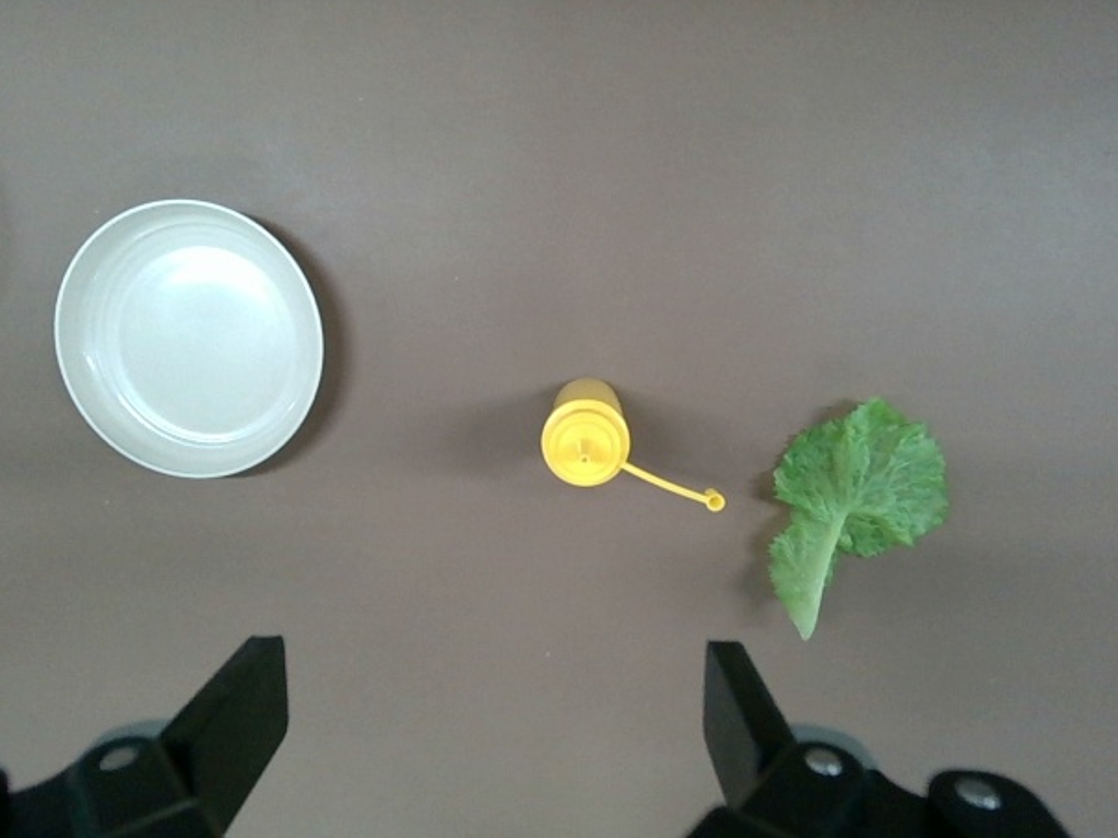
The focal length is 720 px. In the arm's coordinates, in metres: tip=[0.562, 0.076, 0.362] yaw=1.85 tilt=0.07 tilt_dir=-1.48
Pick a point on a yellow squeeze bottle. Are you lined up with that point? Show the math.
Yellow squeeze bottle: at (587, 435)
Going straight down, the gripper lands at: (552, 468)
Gap right in the picture ≈ 0.019 m
Gap up in the picture ≈ 0.019 m
Picture right, in the arm's axes = (cos(yaw), sin(yaw)) = (cos(1.85), sin(1.85)) = (-0.276, 0.961)
Picture up, in the arm's axes = (-sin(yaw), cos(yaw)) = (-0.961, -0.276)
Move = gap right × picture right + gap up × picture up = 0.019 × (-0.276, 0.961) + 0.019 × (-0.961, -0.276) = (-0.024, 0.013) m
Goal = tip + move = (0.562, 0.076) + (-0.024, 0.013) = (0.538, 0.089) m
Length of the move = √((-0.024)² + 0.013²) = 0.027 m
Lined up (within 0.02 m)? 0.027 ≥ 0.02, so no
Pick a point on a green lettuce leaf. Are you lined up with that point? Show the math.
Green lettuce leaf: at (863, 485)
Going straight down, the gripper lands at: (552, 468)
Gap right in the picture ≈ 0.208 m
Gap up in the picture ≈ -0.039 m
Picture right, in the arm's axes = (cos(yaw), sin(yaw)) = (cos(1.85), sin(1.85)) = (-0.276, 0.961)
Picture up, in the arm's axes = (-sin(yaw), cos(yaw)) = (-0.961, -0.276)
Move = gap right × picture right + gap up × picture up = 0.208 × (-0.276, 0.961) + (-0.039) × (-0.961, -0.276) = (-0.020, 0.211) m
Goal = tip + move = (0.562, 0.076) + (-0.020, 0.211) = (0.542, 0.287) m
Length of the move = √((-0.020)² + 0.211²) = 0.212 m
Lined up (within 0.02 m)? 0.212 ≥ 0.02, so no
